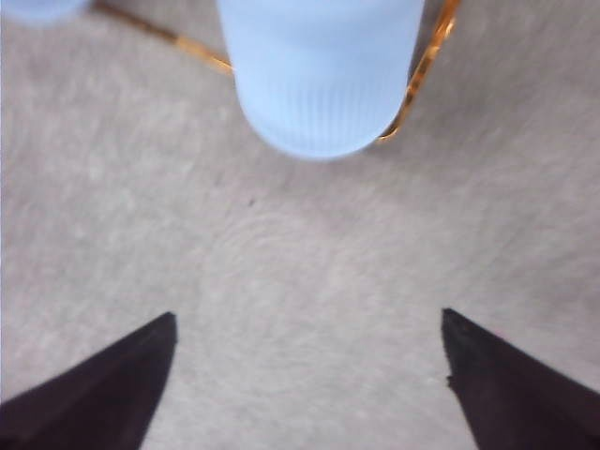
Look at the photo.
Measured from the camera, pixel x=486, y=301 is 24 cm away.
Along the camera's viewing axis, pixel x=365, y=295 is 25 cm out.
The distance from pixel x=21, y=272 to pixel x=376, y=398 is 23 cm.
